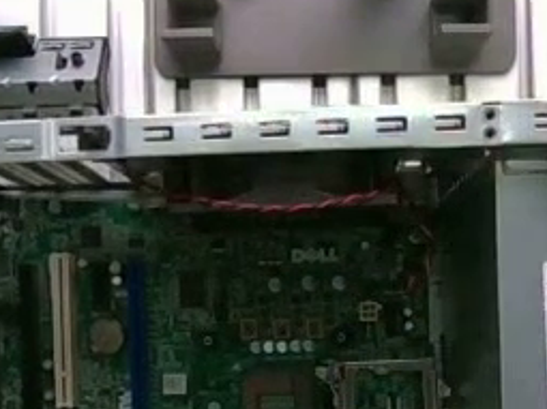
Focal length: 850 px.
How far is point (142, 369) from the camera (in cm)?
47.0
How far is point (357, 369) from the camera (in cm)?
47.0
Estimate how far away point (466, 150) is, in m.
0.334
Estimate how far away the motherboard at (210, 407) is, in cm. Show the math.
Physical span: about 24.3 cm
Endpoints: (3, 407), (440, 407)
Apparent span = 440 - 3 = 437 px
Depth = focal length * physical span / apparent span = 850 * 24.3 / 437 = 47.3 cm
